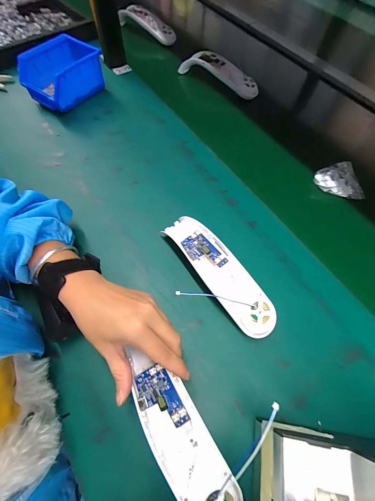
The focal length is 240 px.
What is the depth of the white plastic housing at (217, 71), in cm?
55.1
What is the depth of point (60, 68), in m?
0.443
